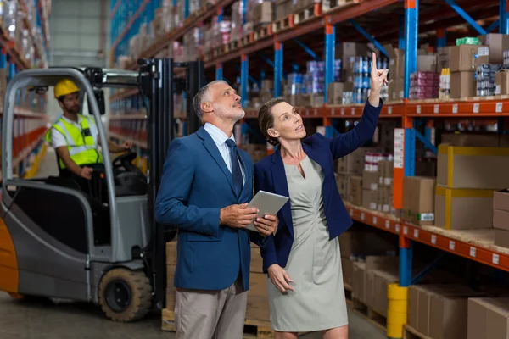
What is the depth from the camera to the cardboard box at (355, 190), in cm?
665.2
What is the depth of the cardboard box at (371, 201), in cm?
632.4
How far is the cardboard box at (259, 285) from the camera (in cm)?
565.6
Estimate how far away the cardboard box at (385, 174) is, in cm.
602.7
